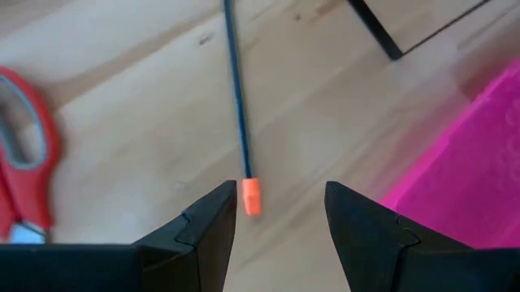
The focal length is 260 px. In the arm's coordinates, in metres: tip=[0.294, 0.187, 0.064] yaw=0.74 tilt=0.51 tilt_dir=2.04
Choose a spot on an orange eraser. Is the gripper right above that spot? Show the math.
Orange eraser: pixel (249, 197)
Spot straight below the gripper: (260, 191)
Offset right in the image ≈ -0.008 m
Offset up in the image ≈ -0.004 m
Image right, in the arm's axes = (cos(yaw), sin(yaw)) = (cos(0.74), sin(0.74)) = (0.738, 0.674)
Image up, in the arm's axes = (-sin(yaw), cos(yaw)) = (-0.674, 0.738)
Move = offset right · image right + offset up · image up = -0.008 · (0.738, 0.674) + (-0.004) · (-0.674, 0.738) = (-0.003, -0.008) m
Goal = tip + move = (0.294, 0.187) + (-0.003, -0.008) = (0.291, 0.179) m
Length of the move = √((-0.003)² + (-0.008)²) = 0.009 m
Lined up (within 0.02 m)? 0.009 < 0.02, so yes
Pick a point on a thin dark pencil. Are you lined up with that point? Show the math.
Thin dark pencil: pixel (239, 105)
Spot straight below the gripper: (260, 191)
Offset right in the image ≈ -0.015 m
Offset up in the image ≈ 0.060 m
Image right, in the arm's axes = (cos(yaw), sin(yaw)) = (cos(0.74), sin(0.74)) = (0.738, 0.674)
Image up, in the arm's axes = (-sin(yaw), cos(yaw)) = (-0.674, 0.738)
Move = offset right · image right + offset up · image up = -0.015 · (0.738, 0.674) + 0.060 · (-0.674, 0.738) = (-0.052, 0.034) m
Goal = tip + move = (0.294, 0.187) + (-0.052, 0.034) = (0.242, 0.221) m
Length of the move = √((-0.052)² + 0.034²) = 0.062 m
Lined up (within 0.02 m)? 0.062 ≥ 0.02, so no
